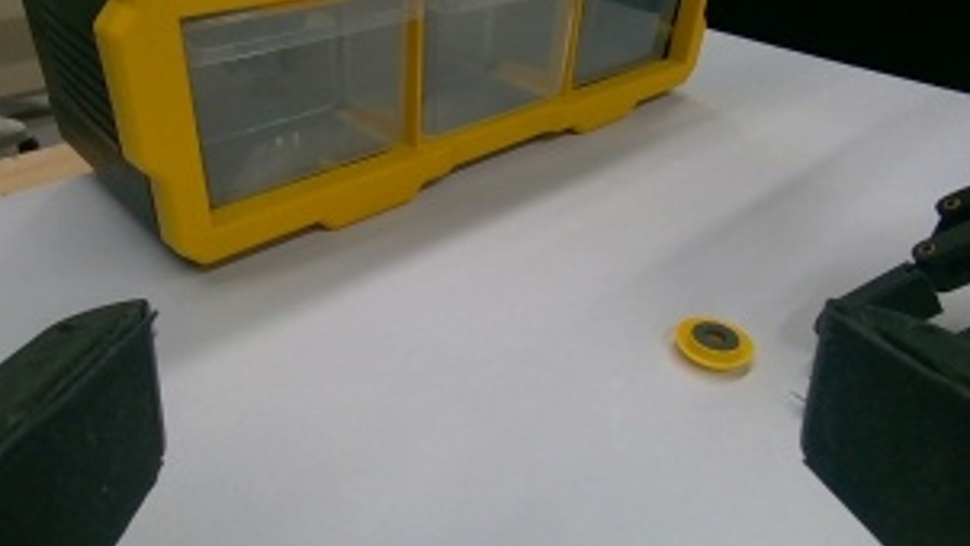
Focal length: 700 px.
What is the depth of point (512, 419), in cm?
24.1
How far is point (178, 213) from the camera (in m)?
0.278
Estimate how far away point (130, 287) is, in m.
0.301
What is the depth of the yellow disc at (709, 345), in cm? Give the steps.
Physical size ~ 2.8 cm
Edges: (679, 345), (753, 345)
Size in the image = 753 - 679 = 74 px
Depth = focal length * physical size / size in the image = 700 * 2.8 / 74 = 26.5 cm
